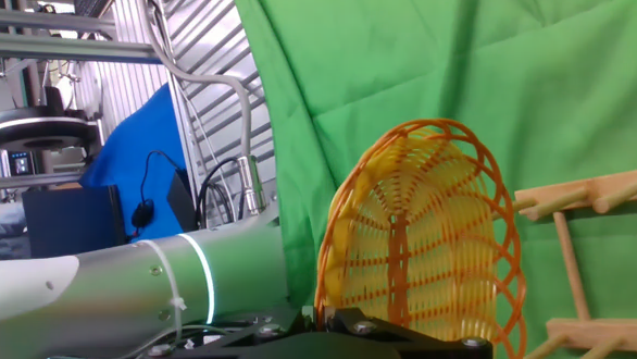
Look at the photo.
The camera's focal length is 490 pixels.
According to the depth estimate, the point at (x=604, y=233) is 15.6 in from the camera.
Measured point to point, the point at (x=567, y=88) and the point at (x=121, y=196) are 48.7 in apart.
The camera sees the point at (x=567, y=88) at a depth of 16.0 in.
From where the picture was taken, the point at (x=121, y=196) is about 54.3 in away.
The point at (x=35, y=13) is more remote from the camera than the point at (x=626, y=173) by 34.2 in.
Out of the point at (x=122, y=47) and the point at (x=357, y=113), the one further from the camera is the point at (x=122, y=47).
